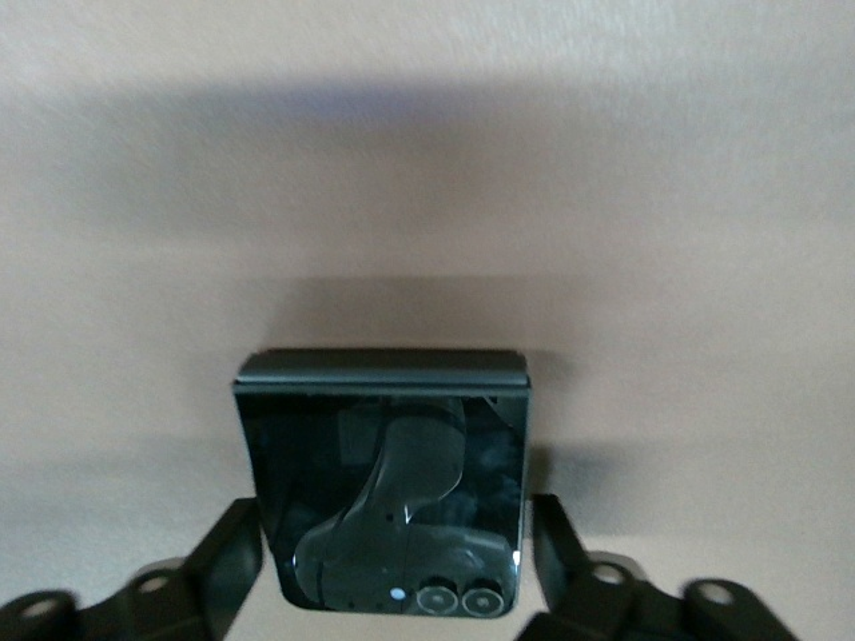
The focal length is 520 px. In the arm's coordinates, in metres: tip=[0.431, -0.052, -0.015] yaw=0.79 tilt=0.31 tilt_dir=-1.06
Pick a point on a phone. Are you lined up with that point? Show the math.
Phone: at (385, 482)
Spot straight below the gripper: (396, 510)
Offset right in the image ≈ 0.001 m
Offset up in the image ≈ 0.029 m
Image right, in the arm's axes = (cos(yaw), sin(yaw)) = (cos(0.79), sin(0.79)) = (0.704, 0.710)
Image up, in the arm's axes = (-sin(yaw), cos(yaw)) = (-0.710, 0.704)
Move = offset right × image right + offset up × image up = 0.001 × (0.704, 0.710) + 0.029 × (-0.710, 0.704) = (-0.020, 0.021) m
Target = tip + move = (0.431, -0.052) + (-0.020, 0.021) = (0.411, -0.031) m
Length of the move = √((-0.020)² + 0.021²) = 0.029 m
Lined up (within 0.02 m)? 0.029 ≥ 0.02, so no
